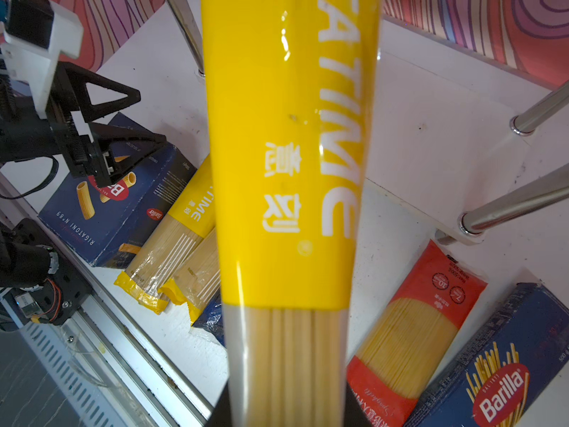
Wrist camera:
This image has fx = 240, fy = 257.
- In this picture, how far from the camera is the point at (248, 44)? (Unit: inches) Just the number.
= 2.2
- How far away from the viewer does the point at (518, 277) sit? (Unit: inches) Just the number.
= 13.4
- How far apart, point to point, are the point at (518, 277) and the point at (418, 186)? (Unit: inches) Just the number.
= 7.6
